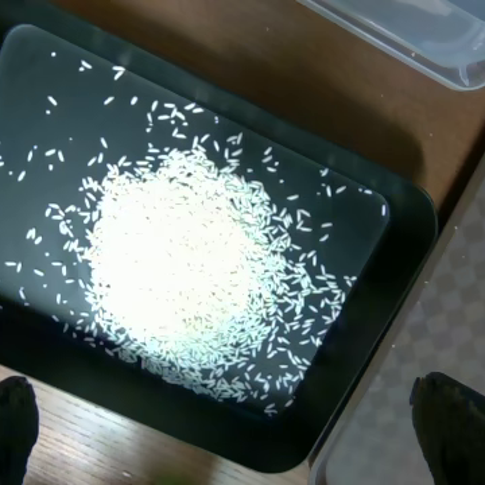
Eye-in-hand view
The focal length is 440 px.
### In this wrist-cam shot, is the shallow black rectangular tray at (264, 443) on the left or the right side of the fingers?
Hmm, right.

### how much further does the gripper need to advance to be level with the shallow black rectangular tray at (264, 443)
I'd say 4.8 in.

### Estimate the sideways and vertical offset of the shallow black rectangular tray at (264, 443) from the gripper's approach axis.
Move the gripper 1.1 in right and 6.5 in down.

